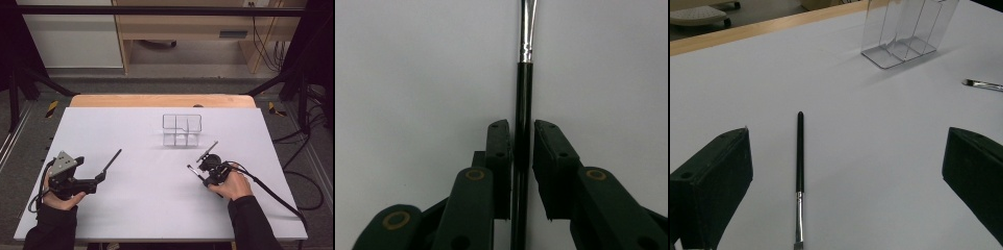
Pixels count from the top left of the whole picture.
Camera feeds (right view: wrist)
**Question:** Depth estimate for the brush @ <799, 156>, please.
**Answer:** The camera is 8.7in from the brush @ <799, 156>.

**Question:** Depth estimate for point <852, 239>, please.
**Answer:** The camera is 6.9in from point <852, 239>.

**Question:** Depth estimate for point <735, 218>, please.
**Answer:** The camera is 7.0in from point <735, 218>.

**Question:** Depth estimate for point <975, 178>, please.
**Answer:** The camera is 3.2in from point <975, 178>.

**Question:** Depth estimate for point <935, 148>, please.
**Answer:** The camera is 9.7in from point <935, 148>.

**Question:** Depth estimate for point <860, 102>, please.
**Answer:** The camera is 11.3in from point <860, 102>.

